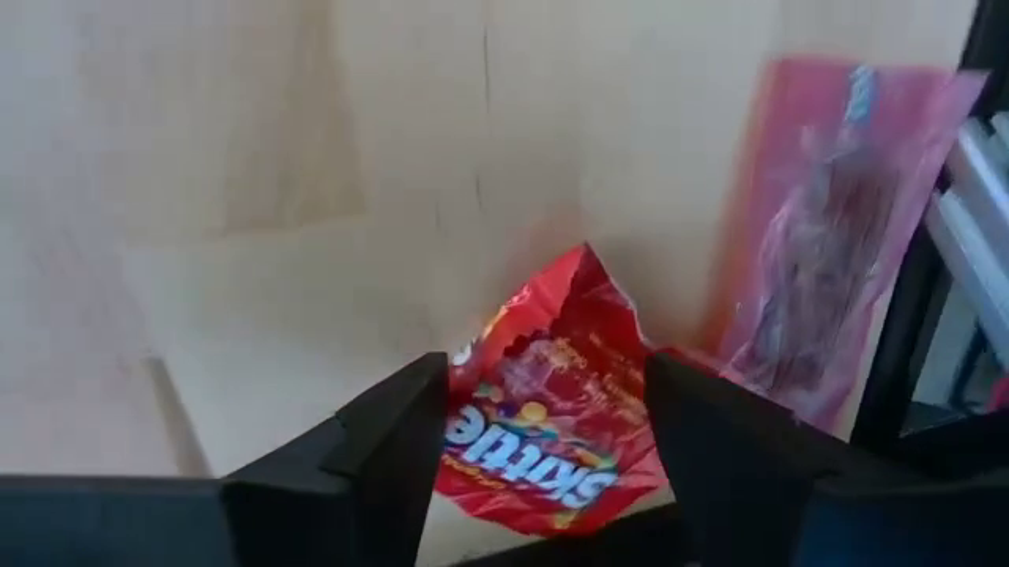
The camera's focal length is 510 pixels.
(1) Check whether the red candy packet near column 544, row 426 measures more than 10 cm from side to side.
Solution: no
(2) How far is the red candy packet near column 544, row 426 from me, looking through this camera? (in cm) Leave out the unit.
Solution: 10.8
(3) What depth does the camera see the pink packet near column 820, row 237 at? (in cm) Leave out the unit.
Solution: 12.9
